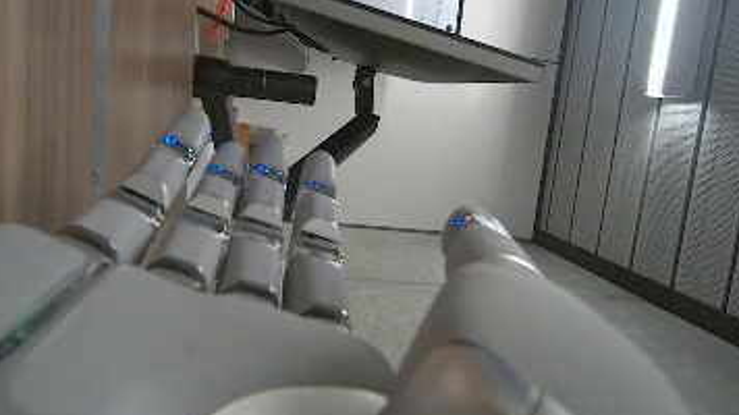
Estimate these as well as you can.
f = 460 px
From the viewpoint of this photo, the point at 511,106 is 2.38 meters away.
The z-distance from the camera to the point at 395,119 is 2.29 meters.
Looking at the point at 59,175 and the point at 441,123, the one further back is the point at 441,123.
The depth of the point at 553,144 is 2.39 meters.
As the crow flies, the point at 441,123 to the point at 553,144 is 0.58 meters.
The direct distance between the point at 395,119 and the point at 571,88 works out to 0.86 meters.
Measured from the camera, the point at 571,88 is 2.28 meters away.
